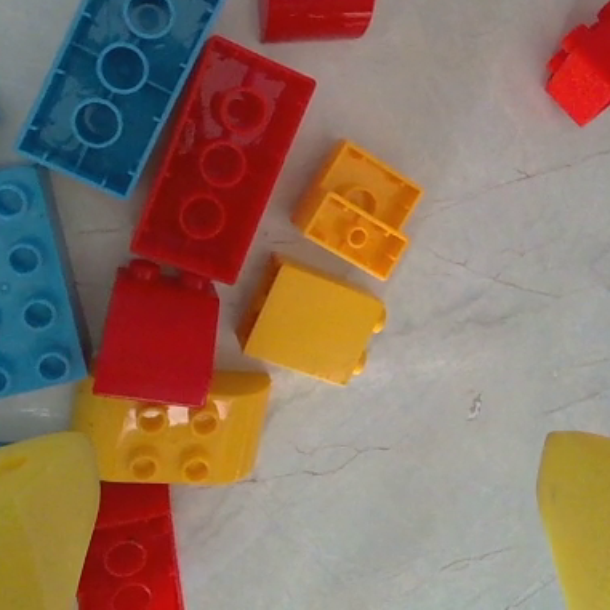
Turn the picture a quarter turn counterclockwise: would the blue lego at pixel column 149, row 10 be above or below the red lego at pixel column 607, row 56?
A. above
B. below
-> B. below
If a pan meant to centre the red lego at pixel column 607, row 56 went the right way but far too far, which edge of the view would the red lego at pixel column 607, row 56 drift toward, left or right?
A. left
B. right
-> A. left
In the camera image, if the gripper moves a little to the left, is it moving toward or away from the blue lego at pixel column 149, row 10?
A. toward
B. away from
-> A. toward
